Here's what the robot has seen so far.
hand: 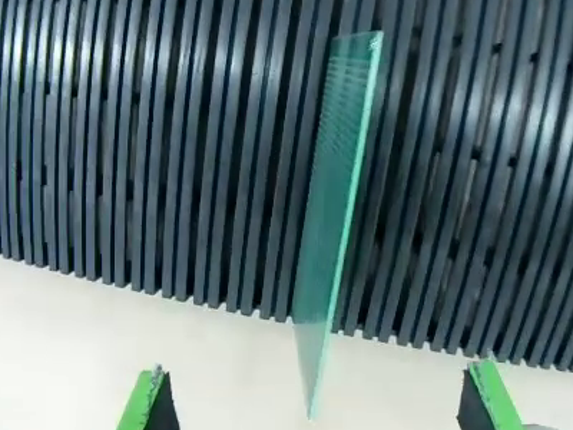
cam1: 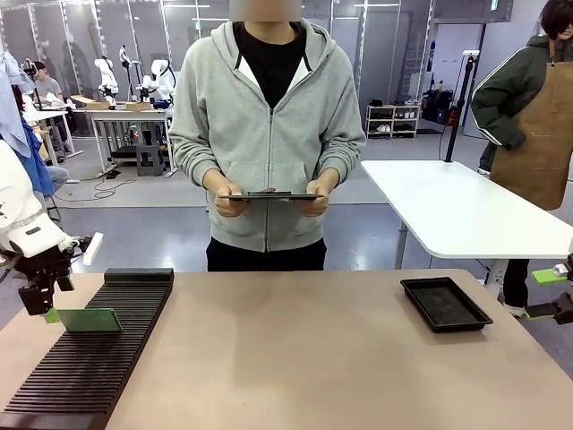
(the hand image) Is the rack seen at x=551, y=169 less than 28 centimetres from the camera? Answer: yes
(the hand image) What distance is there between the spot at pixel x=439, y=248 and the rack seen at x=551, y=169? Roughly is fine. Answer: Best guess: 6 centimetres.
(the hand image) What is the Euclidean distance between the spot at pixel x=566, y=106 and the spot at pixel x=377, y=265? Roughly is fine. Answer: Somewhere around 10 centimetres.
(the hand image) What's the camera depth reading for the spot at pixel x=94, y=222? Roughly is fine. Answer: Maybe 23 centimetres.
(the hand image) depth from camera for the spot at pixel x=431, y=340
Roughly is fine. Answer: Estimated at 22 centimetres.
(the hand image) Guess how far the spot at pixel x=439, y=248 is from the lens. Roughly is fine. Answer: It's roughly 21 centimetres from the lens.
